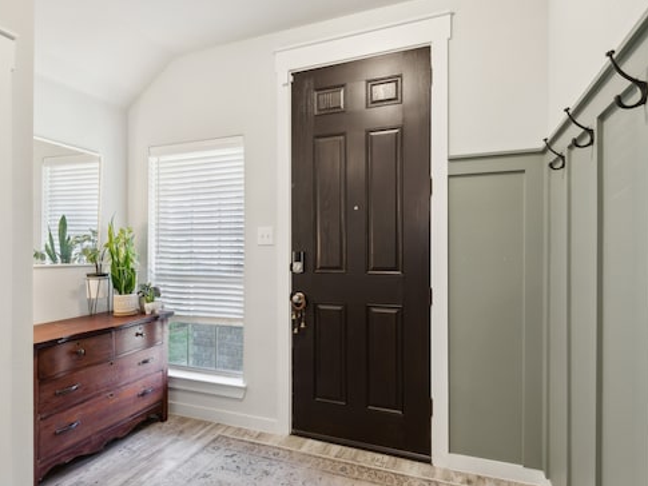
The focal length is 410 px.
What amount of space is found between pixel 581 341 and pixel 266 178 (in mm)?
2028

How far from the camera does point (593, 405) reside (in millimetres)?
1350

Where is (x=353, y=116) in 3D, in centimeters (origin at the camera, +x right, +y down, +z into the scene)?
(18, -80, 258)

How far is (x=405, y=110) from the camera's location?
97.0 inches

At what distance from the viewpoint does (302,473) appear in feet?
7.56

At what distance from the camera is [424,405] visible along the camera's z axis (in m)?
2.42

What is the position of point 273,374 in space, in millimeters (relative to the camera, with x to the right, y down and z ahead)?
(-352, 902, 2803)

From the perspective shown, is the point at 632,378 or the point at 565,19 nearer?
the point at 632,378

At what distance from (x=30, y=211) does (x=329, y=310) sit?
1704mm

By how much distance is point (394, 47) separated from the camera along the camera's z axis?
2.48 meters

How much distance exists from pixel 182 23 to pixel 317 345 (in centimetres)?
231

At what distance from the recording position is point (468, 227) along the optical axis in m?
2.34

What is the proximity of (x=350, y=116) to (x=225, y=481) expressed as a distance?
224 cm

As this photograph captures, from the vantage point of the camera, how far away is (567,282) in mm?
1735

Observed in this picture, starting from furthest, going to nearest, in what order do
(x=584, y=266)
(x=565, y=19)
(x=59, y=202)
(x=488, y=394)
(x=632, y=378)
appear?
(x=59, y=202)
(x=488, y=394)
(x=565, y=19)
(x=584, y=266)
(x=632, y=378)

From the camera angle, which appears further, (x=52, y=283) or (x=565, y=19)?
(x=52, y=283)

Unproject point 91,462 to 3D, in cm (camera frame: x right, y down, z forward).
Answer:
(-137, 129, 237)

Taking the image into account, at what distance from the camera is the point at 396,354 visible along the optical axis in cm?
248

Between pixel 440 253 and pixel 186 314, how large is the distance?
198 centimetres

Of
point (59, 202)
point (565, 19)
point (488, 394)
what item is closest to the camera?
point (565, 19)

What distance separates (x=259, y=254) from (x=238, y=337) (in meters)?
0.67

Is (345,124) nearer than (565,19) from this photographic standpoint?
No

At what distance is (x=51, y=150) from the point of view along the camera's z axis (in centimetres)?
271
